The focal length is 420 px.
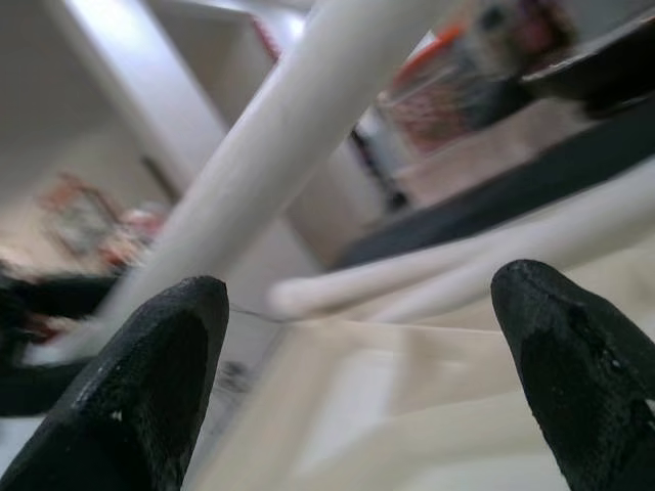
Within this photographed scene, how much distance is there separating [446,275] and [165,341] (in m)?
0.294

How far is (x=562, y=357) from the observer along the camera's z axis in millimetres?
71

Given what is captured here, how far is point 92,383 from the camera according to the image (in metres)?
0.060

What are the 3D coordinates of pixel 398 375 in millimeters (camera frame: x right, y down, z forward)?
(50, 96, 293)

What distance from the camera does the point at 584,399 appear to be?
6.7cm

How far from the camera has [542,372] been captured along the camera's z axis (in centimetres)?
7.7

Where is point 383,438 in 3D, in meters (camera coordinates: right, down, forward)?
(0.033, 0.119, 0.247)

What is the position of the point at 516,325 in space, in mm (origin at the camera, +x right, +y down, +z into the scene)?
(40, 18, 87)

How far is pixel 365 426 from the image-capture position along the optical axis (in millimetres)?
269

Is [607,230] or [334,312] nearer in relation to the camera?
[607,230]

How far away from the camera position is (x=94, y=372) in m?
0.062

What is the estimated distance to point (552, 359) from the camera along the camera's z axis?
7.4 centimetres

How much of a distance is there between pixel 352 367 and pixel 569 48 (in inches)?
35.11

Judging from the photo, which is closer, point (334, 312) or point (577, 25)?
point (334, 312)

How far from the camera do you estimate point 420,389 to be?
0.886 ft

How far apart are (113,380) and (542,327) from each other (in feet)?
0.242

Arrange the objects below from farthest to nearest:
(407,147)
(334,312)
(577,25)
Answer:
(407,147) → (577,25) → (334,312)

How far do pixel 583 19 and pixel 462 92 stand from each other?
308mm

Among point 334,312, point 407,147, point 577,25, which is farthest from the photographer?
point 407,147

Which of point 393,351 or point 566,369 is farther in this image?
point 393,351

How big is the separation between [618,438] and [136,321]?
7.9cm

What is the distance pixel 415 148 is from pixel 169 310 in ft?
3.873

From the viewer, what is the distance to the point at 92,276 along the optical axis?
23.3cm
